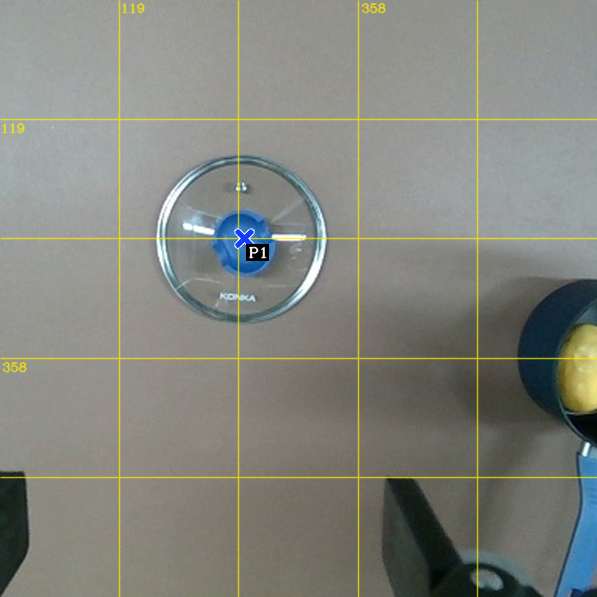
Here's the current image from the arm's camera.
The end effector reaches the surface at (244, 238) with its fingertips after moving 10 mm to the right, 69 mm up and 413 mm forward.
